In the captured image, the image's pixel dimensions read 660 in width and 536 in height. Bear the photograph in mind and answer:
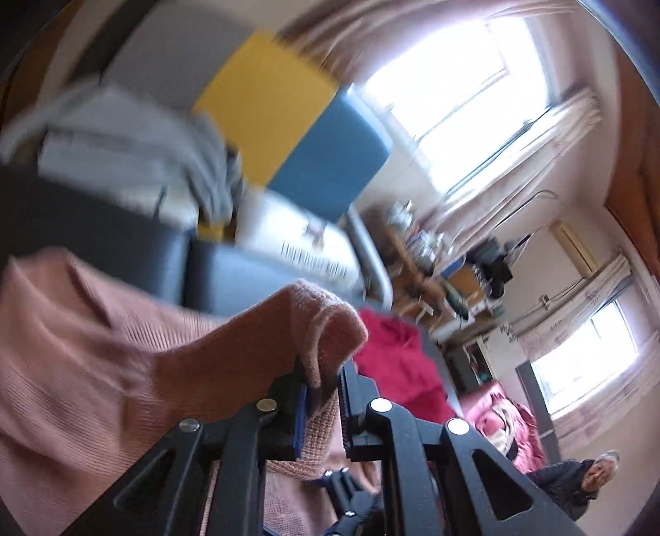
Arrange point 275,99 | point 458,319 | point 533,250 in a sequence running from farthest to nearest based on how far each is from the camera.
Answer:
point 533,250 → point 458,319 → point 275,99

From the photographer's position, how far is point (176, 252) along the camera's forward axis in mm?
323

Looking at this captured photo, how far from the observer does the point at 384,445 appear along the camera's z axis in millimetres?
65

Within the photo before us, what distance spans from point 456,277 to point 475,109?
1.529m

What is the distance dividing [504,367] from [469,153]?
2395 millimetres

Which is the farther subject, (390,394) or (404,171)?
(404,171)

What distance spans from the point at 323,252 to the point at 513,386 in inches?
112.98

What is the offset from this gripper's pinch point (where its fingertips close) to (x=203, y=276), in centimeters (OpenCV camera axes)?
(-18.1, -4.5, 20.9)

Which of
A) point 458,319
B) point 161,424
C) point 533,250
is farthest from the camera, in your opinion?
point 533,250

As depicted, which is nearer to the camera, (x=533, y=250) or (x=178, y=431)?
(x=178, y=431)

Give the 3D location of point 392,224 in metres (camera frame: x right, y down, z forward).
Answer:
(0.392, -0.344, 1.425)

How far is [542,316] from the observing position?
225.0 cm

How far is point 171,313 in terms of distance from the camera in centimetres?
24.4

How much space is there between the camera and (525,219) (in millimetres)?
1782

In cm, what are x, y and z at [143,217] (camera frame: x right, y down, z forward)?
(-28.1, -10.0, 30.3)

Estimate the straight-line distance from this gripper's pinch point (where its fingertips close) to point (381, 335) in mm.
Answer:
483

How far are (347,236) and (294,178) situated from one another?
0.347 meters

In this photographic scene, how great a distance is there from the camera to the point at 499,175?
1278 mm

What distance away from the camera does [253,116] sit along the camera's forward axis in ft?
2.137

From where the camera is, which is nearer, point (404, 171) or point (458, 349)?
point (404, 171)

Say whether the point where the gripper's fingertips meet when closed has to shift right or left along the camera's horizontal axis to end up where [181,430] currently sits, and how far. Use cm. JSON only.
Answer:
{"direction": "left", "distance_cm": 4.5}

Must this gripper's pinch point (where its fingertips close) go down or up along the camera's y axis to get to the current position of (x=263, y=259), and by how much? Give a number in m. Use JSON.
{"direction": "up", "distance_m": 0.080}

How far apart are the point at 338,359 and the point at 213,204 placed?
0.635m

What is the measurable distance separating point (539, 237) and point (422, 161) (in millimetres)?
2201

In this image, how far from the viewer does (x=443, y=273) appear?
198.5 cm

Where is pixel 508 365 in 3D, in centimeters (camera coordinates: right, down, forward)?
(215.2, 97.3, 229.4)

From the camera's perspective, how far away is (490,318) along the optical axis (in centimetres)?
264.5
